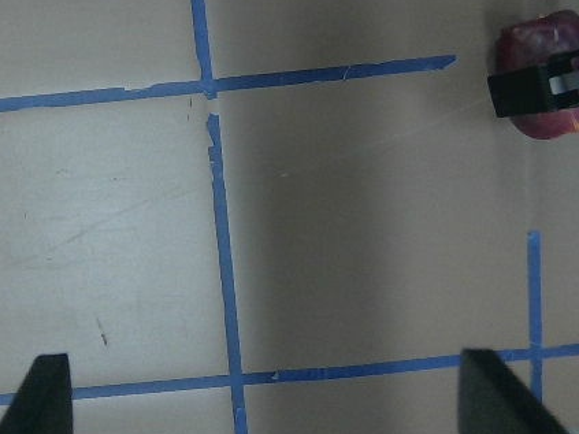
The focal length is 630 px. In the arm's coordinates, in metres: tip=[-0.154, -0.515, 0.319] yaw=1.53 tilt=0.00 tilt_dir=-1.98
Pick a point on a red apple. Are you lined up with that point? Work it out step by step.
Red apple: pixel (526, 44)
Where the gripper would land: (232, 164)
Offset right in the picture ~ 0.195 m
Offset up in the picture ~ 0.085 m
Picture right, in the arm's axes = (cos(yaw), sin(yaw)) = (cos(1.53), sin(1.53)) = (0.041, 0.999)
Picture up, in the arm's axes = (-sin(yaw), cos(yaw)) = (-0.999, 0.041)
Move = offset right * picture right + offset up * picture up = 0.195 * (0.041, 0.999) + 0.085 * (-0.999, 0.041) = (-0.077, 0.198) m
New position = tip + move = (-0.154, -0.515) + (-0.077, 0.198) = (-0.231, -0.317) m
Distance to move = sqrt((-0.077)**2 + 0.198**2) = 0.212 m
Lined up (within 0.02 m)? 0.212 >= 0.02, so no
